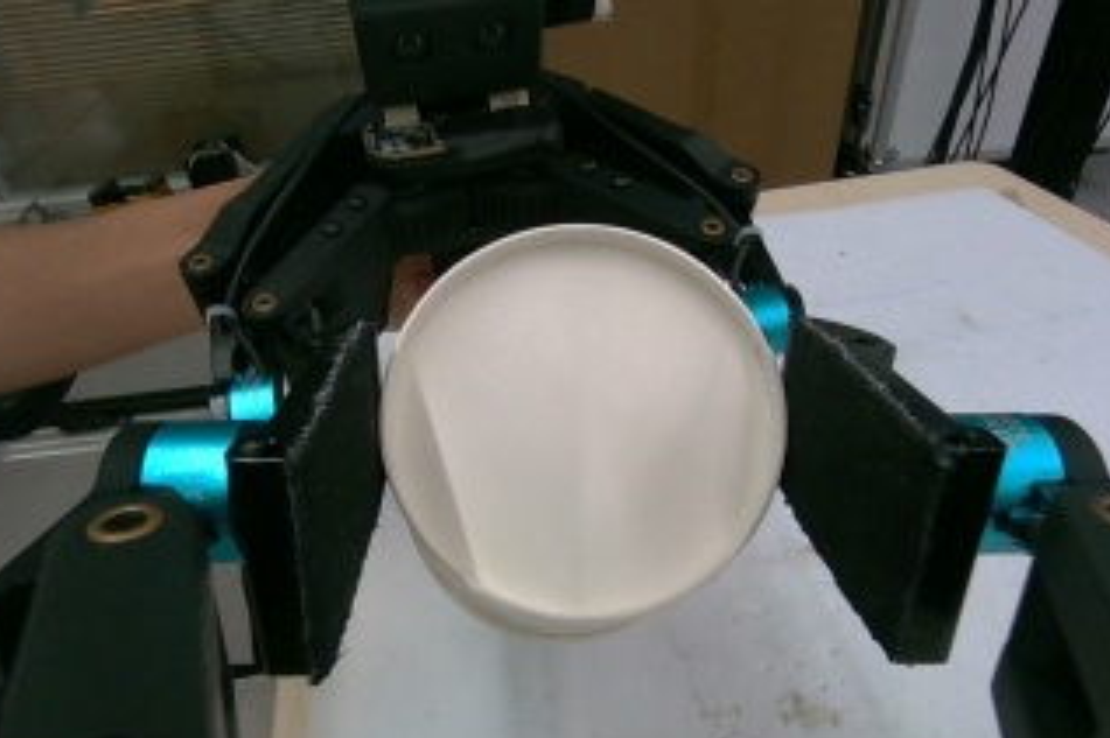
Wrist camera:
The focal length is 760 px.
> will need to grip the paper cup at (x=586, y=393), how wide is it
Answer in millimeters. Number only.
53
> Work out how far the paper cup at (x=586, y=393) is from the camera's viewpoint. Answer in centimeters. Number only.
10.2
